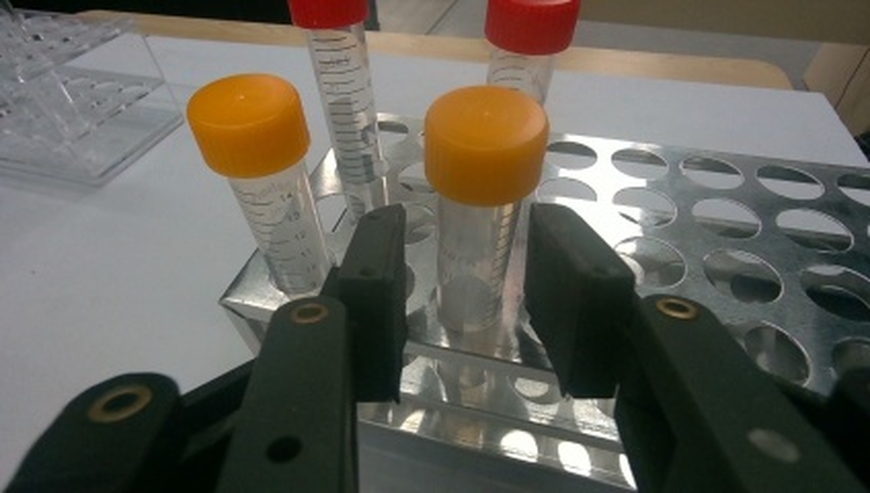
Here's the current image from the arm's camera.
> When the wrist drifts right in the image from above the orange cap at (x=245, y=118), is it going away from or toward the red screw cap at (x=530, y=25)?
toward
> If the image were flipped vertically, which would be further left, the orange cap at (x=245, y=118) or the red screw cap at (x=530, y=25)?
the orange cap
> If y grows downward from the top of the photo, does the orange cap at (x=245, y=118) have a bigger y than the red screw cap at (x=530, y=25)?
yes
